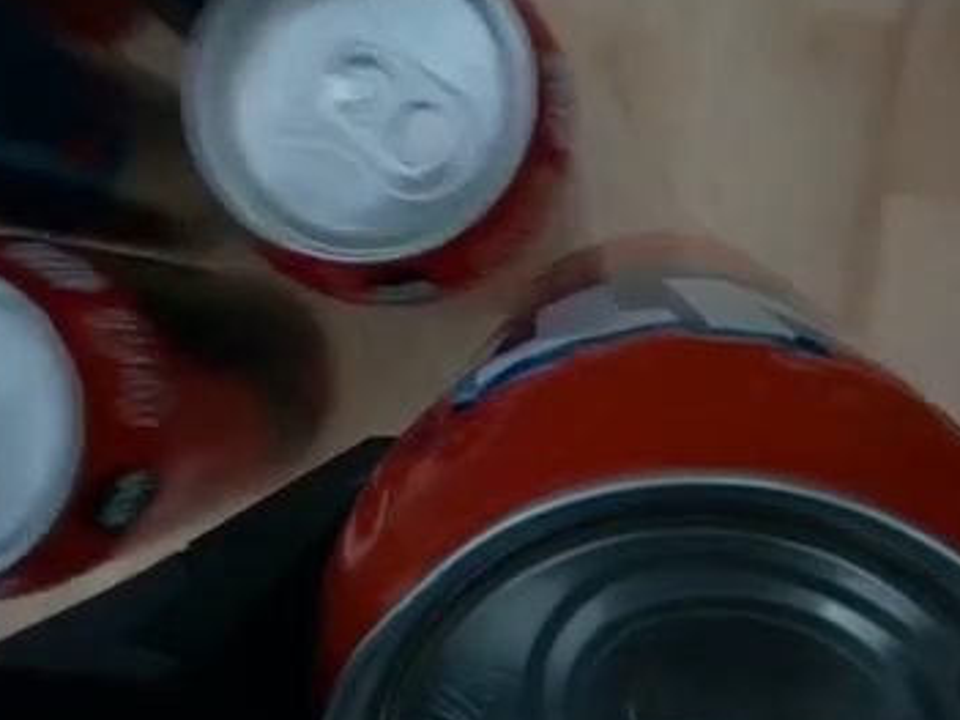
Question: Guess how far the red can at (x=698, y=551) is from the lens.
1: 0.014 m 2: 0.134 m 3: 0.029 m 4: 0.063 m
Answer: 4

